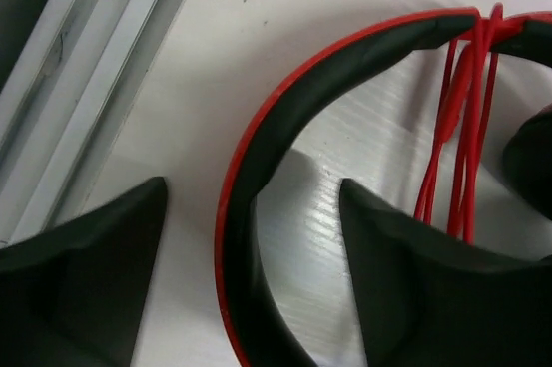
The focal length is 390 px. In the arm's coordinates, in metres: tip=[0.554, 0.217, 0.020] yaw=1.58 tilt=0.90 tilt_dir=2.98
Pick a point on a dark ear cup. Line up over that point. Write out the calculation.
Dark ear cup: pixel (544, 153)
Spot straight below the gripper: (250, 185)
Offset right in the picture ≈ 0.120 m
Offset up in the picture ≈ 0.012 m
Picture right, in the arm's axes = (cos(yaw), sin(yaw)) = (cos(1.58), sin(1.58)) = (-0.009, 1.000)
Picture up, in the arm's axes = (-sin(yaw), cos(yaw)) = (-1.000, -0.009)
Move = offset right · picture right + offset up · picture up = 0.120 · (-0.009, 1.000) + 0.012 · (-1.000, -0.009) = (-0.013, 0.120) m
Goal = tip + move = (0.554, 0.217) + (-0.013, 0.120) = (0.541, 0.337) m
Length of the move = √((-0.013)² + 0.120²) = 0.121 m
Already lined up (within 0.02 m)? 0.121 ≥ 0.02, so no
